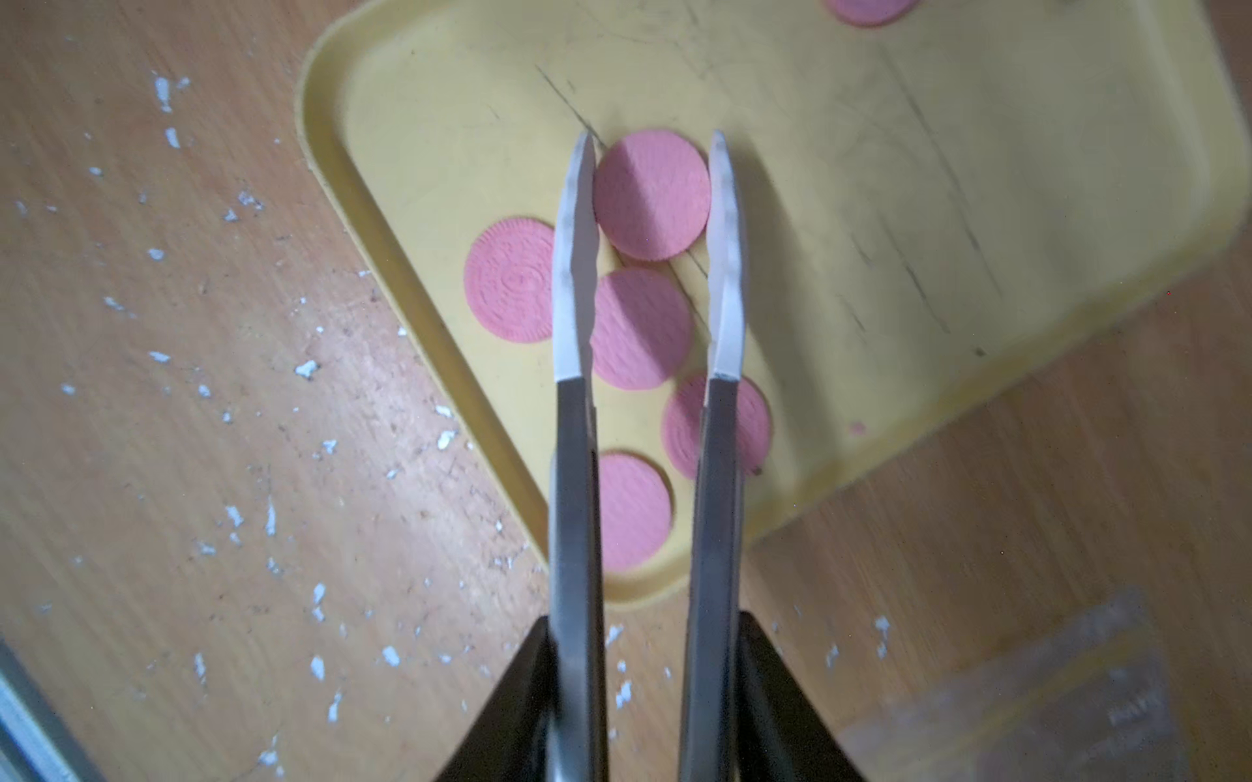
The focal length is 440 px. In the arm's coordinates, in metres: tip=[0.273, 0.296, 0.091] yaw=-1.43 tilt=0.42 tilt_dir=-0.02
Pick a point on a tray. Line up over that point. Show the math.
Tray: at (950, 102)
Spot straight below the gripper: (622, 515)
Error right in the picture ≈ 0.124 m
Error up in the picture ≈ 0.150 m
Picture right, in the arm's axes = (cos(yaw), sin(yaw)) = (cos(-1.43), sin(-1.43)) = (0.140, -0.990)
Picture up, in the arm's axes = (-sin(yaw), cos(yaw)) = (0.990, 0.140)
Move = error right · picture right + error up · picture up = 0.124 · (0.140, -0.990) + 0.150 · (0.990, 0.140) = (0.166, -0.102) m
Goal = tip + move = (0.273, 0.296) + (0.166, -0.102) = (0.439, 0.194) m
Distance to move = √(0.166² + (-0.102)²) = 0.195 m
Lined up already (within 0.02 m)? 0.195 ≥ 0.02, so no
